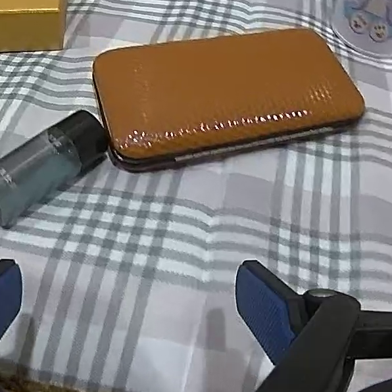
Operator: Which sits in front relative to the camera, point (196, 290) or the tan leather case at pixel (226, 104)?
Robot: point (196, 290)
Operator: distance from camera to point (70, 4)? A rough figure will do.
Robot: 34 centimetres
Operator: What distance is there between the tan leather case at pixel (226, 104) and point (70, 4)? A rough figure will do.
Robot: 16 centimetres
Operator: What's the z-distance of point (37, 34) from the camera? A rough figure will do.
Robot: 29 centimetres
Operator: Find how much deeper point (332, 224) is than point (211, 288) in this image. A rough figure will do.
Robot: 3 centimetres
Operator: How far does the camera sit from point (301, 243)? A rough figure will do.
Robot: 23 centimetres
